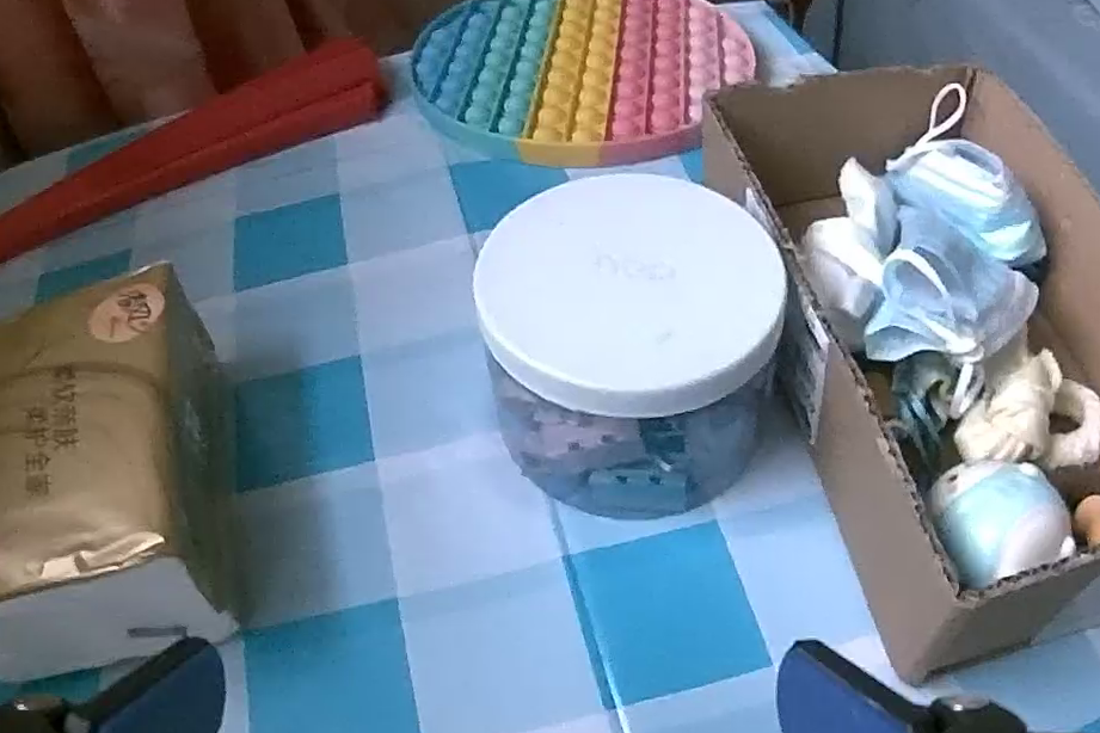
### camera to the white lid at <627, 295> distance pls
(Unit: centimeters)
26.9 centimeters

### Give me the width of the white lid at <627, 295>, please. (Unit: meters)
0.097 meters

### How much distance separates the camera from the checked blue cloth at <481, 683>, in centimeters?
27.3 centimeters

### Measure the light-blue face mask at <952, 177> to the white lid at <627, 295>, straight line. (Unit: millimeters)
153 millimeters

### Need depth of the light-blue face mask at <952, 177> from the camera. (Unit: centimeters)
30.5 centimeters

